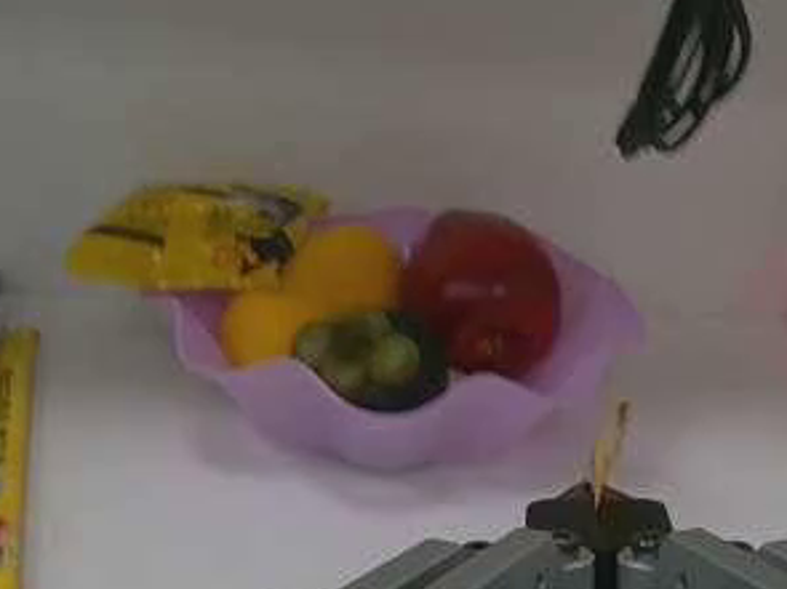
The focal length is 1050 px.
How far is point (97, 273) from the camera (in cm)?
43.9
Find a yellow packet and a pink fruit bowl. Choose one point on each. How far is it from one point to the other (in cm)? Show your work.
Yellow packet: at (174, 235), depth ≈ 45.8 cm
Pink fruit bowl: at (484, 414), depth ≈ 40.7 cm
Offset in the image plane ≈ 15.6 cm
Depth offset = 45.8 − 40.7 = 5.1 cm
Straight-line distance = √(offset in the image plane² + depth offset²) = √(15.6² + 5.1²) = 16.4 cm
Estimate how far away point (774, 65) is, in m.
0.58
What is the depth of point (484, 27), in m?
0.54
